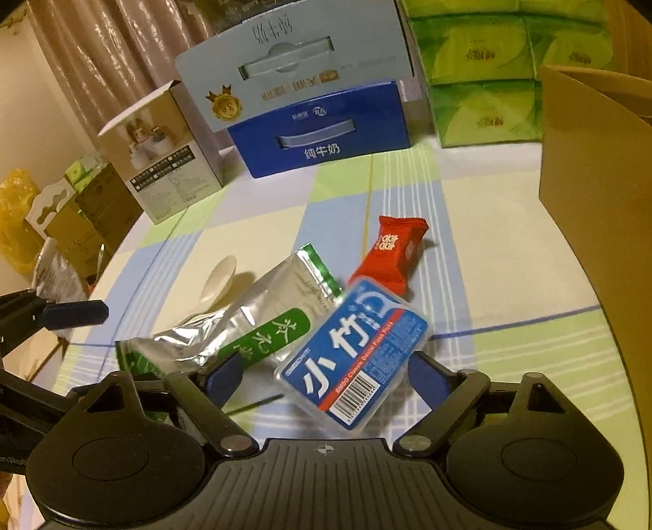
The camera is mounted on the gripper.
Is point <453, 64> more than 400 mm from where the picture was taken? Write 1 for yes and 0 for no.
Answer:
0
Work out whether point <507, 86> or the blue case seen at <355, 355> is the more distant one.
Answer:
Probably point <507, 86>.
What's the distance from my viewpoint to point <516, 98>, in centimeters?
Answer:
It's 24.8 cm away.
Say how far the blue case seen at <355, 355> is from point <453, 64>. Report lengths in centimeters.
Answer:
Around 30.8 cm, point to point.
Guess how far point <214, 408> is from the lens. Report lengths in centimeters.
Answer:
Point <214, 408> sits about 7.2 cm away.
